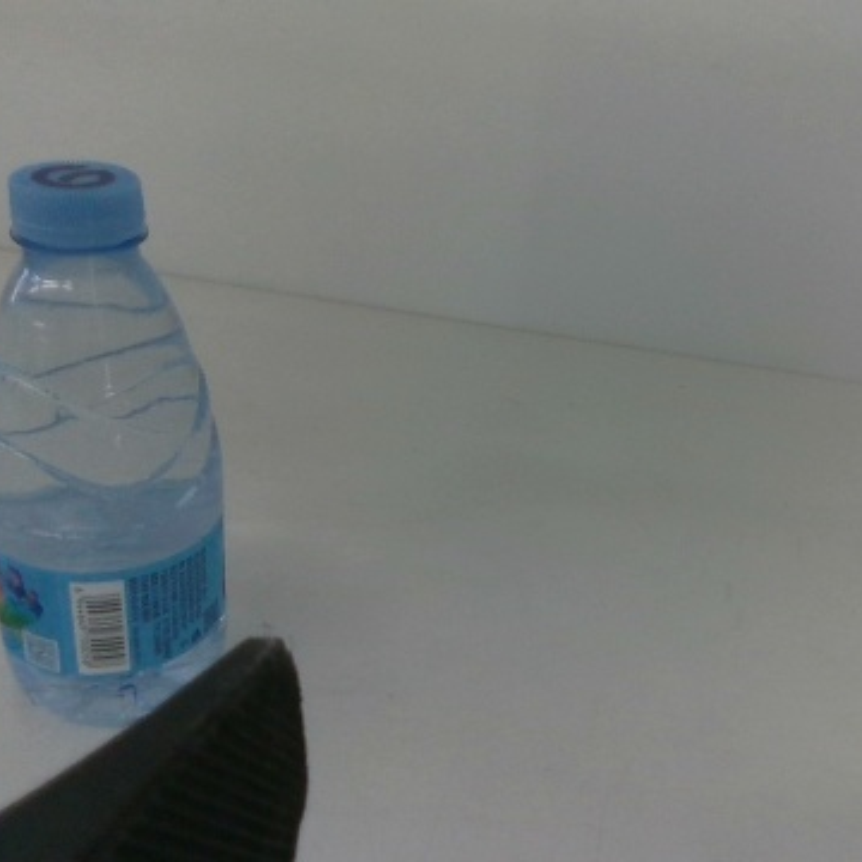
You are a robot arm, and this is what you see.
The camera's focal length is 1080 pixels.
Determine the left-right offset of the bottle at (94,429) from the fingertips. 13.5 centimetres left
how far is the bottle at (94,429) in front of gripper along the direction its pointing 16.9 centimetres
